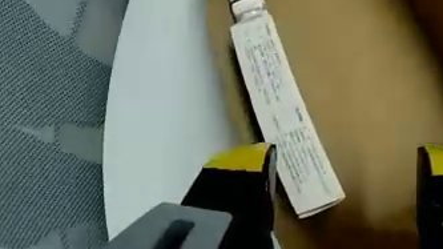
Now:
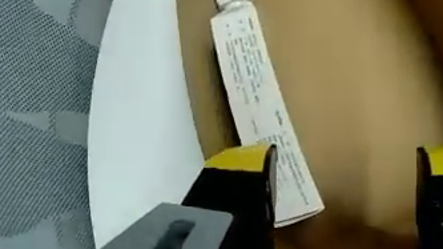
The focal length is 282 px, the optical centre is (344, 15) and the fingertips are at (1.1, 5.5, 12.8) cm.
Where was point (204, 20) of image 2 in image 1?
[225, 28]
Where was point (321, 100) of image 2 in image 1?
[334, 99]
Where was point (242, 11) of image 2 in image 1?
[259, 19]
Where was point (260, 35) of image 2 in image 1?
[277, 40]
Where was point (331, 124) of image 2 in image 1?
[347, 119]
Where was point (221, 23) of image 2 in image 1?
[240, 31]
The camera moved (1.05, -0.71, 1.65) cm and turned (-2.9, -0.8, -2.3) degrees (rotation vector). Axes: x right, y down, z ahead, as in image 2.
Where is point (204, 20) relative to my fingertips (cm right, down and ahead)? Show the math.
In image 1: (225, 28)
Lens distortion: too large to triangulate
Depth: about 15.9 cm
Right of the camera: about -8.6 cm
Down from the camera: about 0.3 cm
From the fingertips = (right, down, depth) - fingertips = (-8.6, 0.3, 15.9) - (1.1, 5.5, 12.8) = (-9.7, -5.2, 3.1) cm
Between the fingers? no
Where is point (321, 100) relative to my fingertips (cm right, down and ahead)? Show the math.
In image 1: (334, 99)
Lens distortion: small
With the camera's turn undone = (334, 99) rotated by (2.9, 0.8, 2.3) degrees = (335, 83)
Shift in y = 83 - 100 = -17 px
Pixels from centre = 83 - 15 = 68 px
Depth = (focal length * move down - pixels from centre * move ahead) / shift = (282 * (-0.71) - 68 * 1.65) / (-17) = (-200.22 - 112.2) / (-17) = -312.42 / (-17) = 18.4 cm
Right of the camera: about -1.5 cm
Down from the camera: about 5.7 cm
From the fingertips = (right, down, depth) - fingertips = (-1.5, 5.7, 18.4) - (1.1, 5.5, 12.8) = (-2.6, 0.2, 5.6) cm
Between the fingers? no
